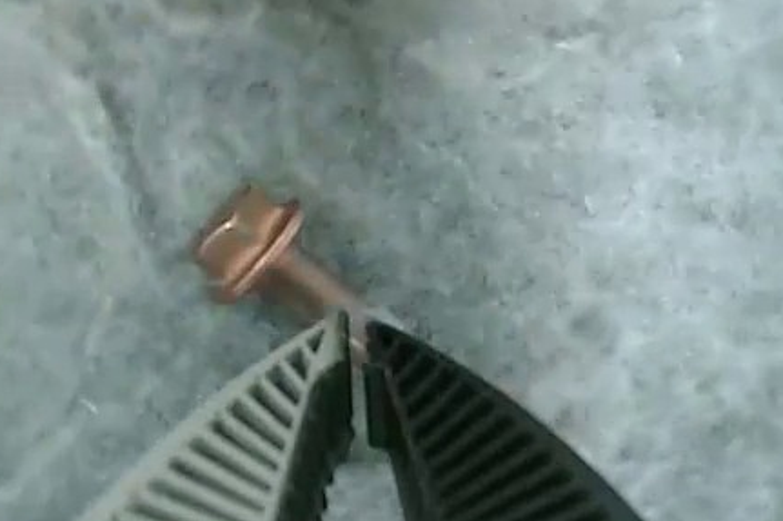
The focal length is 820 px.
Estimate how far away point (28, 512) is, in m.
0.119
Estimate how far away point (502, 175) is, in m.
0.141
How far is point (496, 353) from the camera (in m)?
0.139
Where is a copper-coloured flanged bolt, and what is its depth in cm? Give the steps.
Position in the image: (247, 251)
Endpoints: (226, 203), (296, 311)
Apparent size = sqrt((296 - 226)**2 + (311 - 203)**2) = 129 px
Real size ~ 2.0 cm
Depth = focal length * real size / apparent size = 820 * 2.0 / 129 = 12.7 cm
